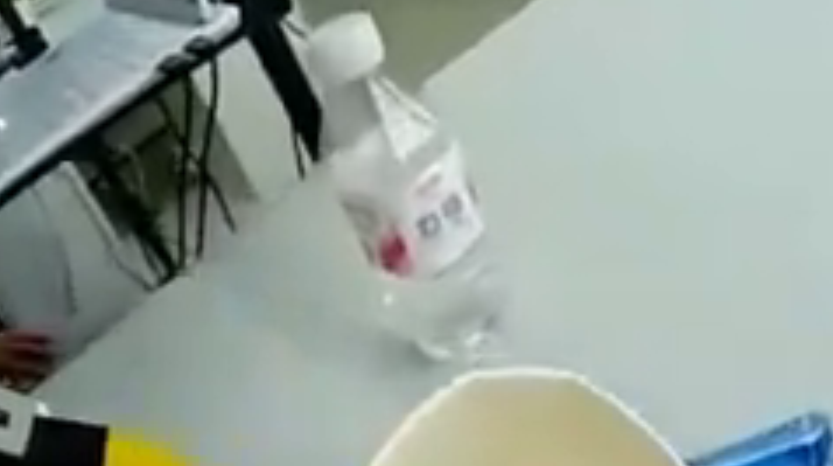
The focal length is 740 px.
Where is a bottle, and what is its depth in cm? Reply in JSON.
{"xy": [397, 166], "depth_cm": 30.4}
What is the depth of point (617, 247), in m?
0.376
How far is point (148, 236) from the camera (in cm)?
161.9
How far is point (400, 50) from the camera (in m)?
2.845
